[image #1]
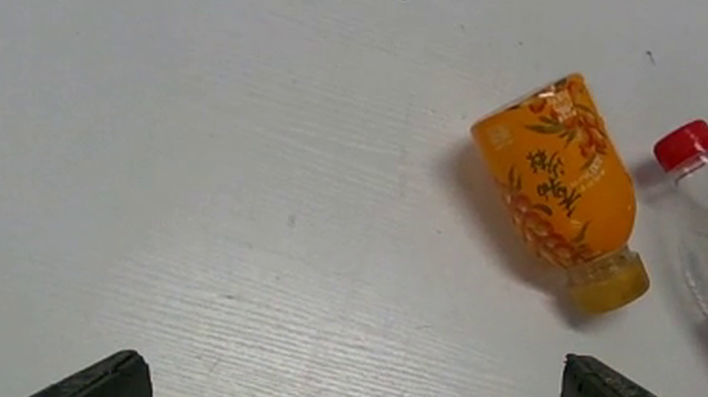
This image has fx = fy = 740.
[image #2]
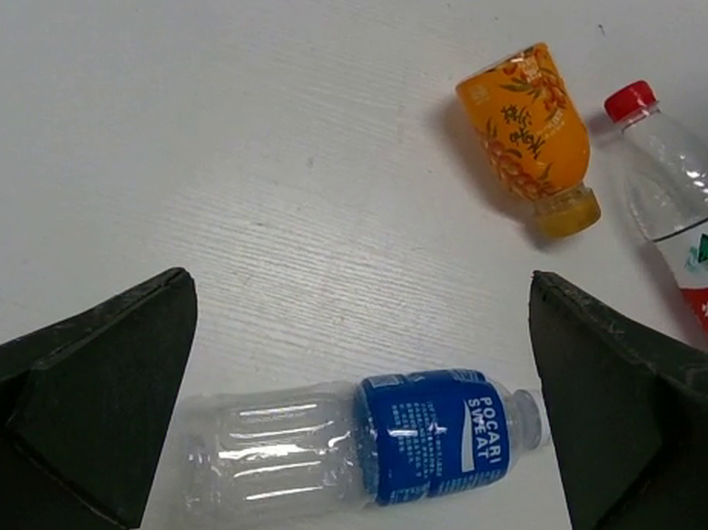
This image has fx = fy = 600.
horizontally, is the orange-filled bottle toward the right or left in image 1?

right

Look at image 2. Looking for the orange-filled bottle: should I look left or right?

right

